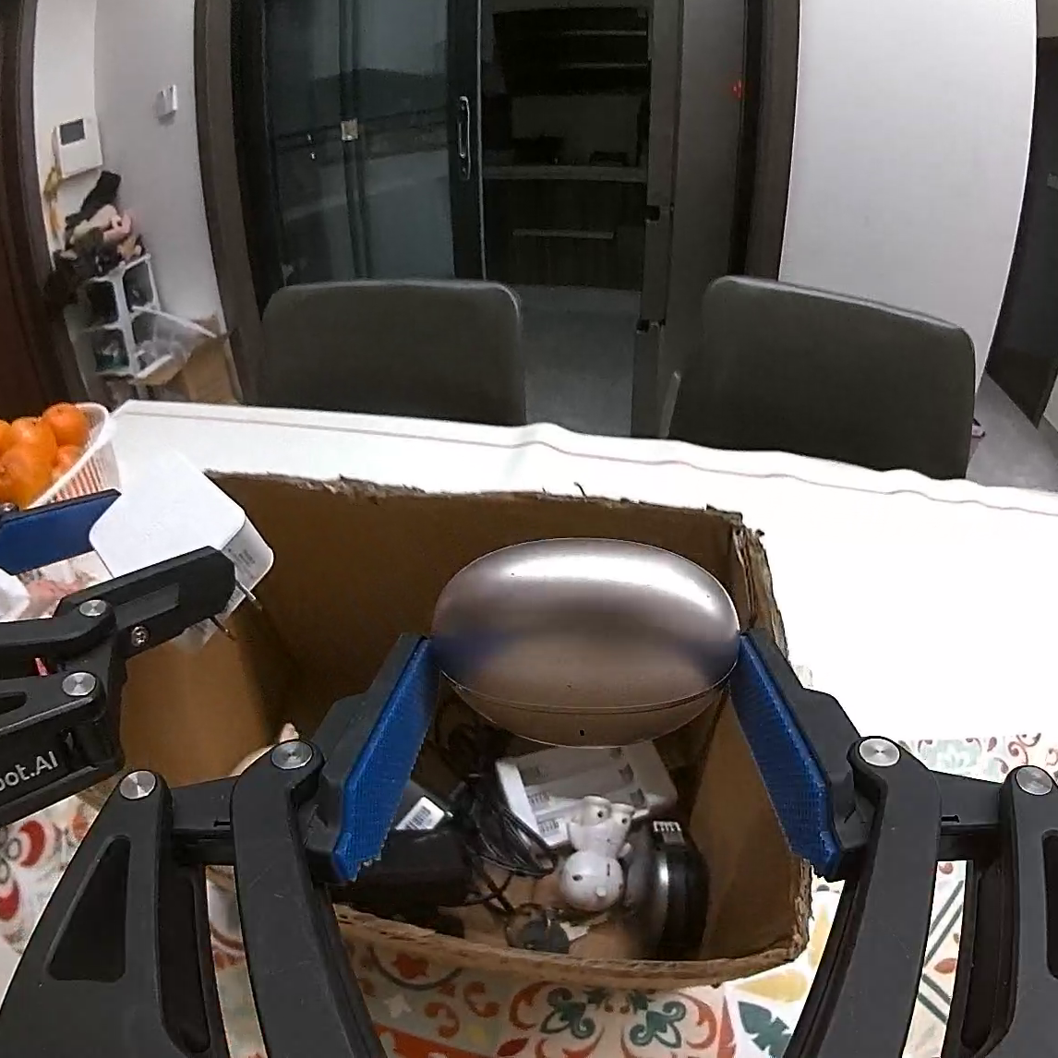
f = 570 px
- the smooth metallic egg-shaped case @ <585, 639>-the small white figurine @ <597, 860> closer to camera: The smooth metallic egg-shaped case
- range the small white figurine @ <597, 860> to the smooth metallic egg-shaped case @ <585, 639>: 15.4 centimeters
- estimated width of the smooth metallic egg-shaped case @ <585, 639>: 6.0 centimeters
